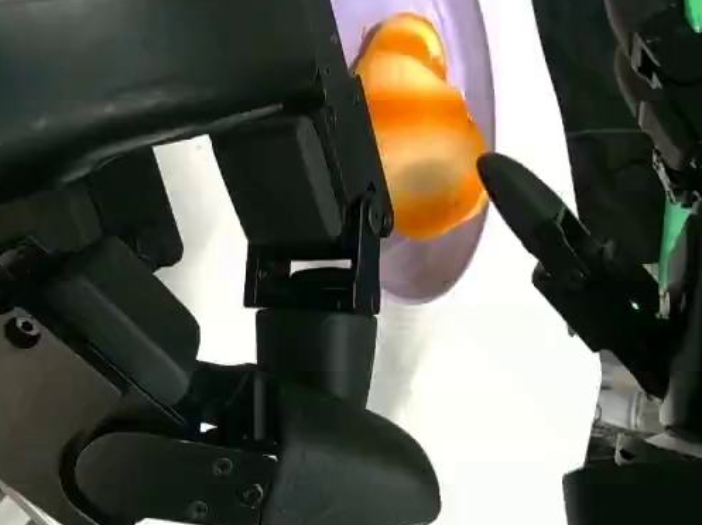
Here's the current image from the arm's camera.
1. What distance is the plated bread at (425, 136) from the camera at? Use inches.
roughly 9.4in
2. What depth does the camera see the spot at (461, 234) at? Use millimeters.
roughly 300mm
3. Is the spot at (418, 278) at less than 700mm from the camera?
yes
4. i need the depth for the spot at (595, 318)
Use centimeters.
roughly 19.9cm
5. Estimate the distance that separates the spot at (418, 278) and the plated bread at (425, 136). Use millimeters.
roughly 72mm
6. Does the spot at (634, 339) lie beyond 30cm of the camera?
no
